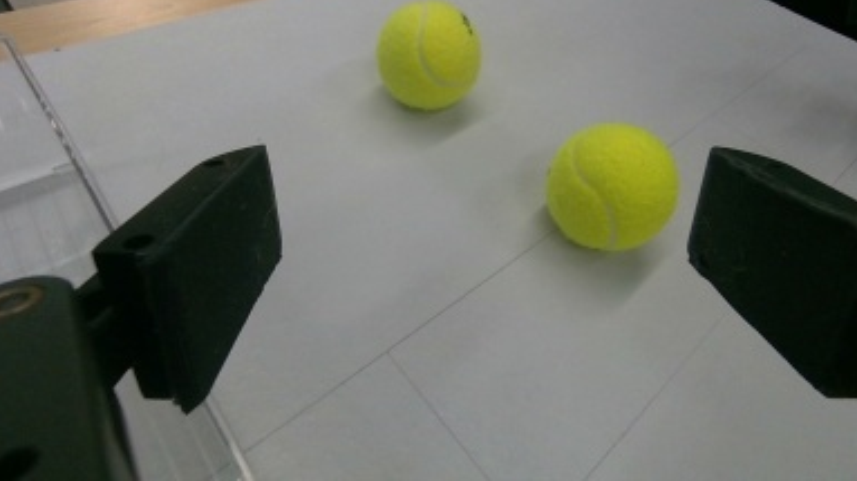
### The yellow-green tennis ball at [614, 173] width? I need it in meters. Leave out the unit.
0.061

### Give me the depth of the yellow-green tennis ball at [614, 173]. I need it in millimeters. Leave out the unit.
225

